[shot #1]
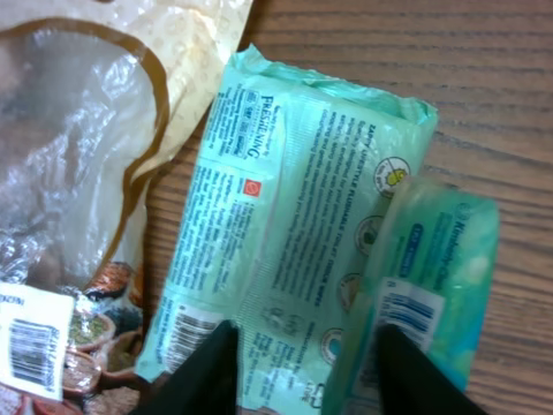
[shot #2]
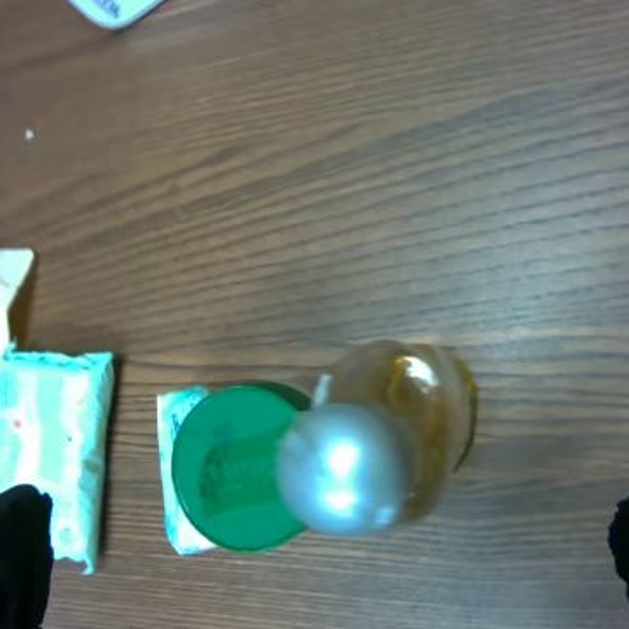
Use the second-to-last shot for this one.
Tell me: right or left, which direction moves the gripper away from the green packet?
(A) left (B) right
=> (A)
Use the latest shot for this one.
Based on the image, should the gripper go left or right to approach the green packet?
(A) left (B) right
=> (A)
